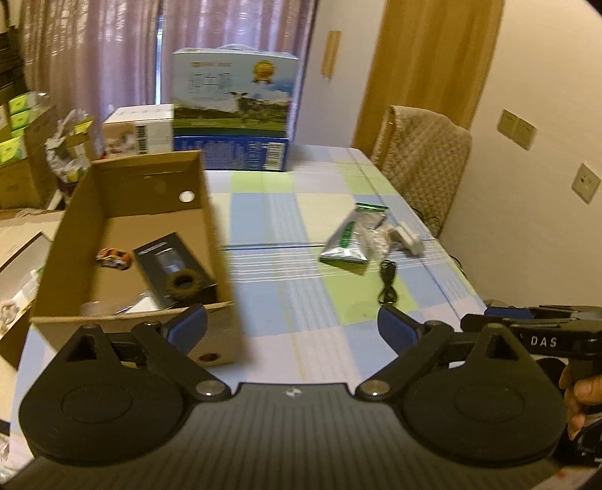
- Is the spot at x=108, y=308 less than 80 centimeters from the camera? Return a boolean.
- true
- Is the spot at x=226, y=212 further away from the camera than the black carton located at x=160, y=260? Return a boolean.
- true
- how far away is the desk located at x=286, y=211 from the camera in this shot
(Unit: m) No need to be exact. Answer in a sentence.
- Seen from the camera, the desk located at x=286, y=211 lies at a depth of 0.59 meters.
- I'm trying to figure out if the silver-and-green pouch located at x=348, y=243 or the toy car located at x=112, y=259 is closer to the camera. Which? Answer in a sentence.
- Between the silver-and-green pouch located at x=348, y=243 and the toy car located at x=112, y=259, the lens is nearest to the toy car.
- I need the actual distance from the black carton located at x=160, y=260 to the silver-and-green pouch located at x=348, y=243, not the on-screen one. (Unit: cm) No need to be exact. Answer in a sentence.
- The distance from the black carton located at x=160, y=260 to the silver-and-green pouch located at x=348, y=243 is 31 centimeters.
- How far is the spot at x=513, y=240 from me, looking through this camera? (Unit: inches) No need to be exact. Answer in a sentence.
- In camera coordinates, the spot at x=513, y=240 has a depth of 30 inches.
